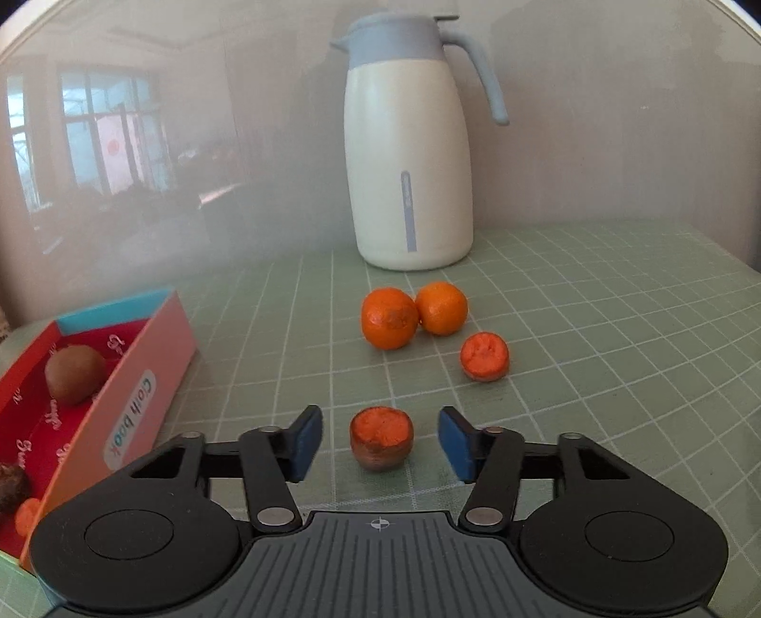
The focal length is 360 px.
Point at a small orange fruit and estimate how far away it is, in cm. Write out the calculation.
Location: (442, 305)
Opposite edges: (435, 282), (450, 334)
Size in pixels = √((450 − 435)² + (334 − 282)²) = 54 px
Real size ≈ 3.8 cm
Depth = focal length × real size / size in pixels = 360 × 3.8 / 54 = 25.3 cm
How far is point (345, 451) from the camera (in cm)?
17.8
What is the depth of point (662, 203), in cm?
44.2
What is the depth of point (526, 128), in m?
0.38
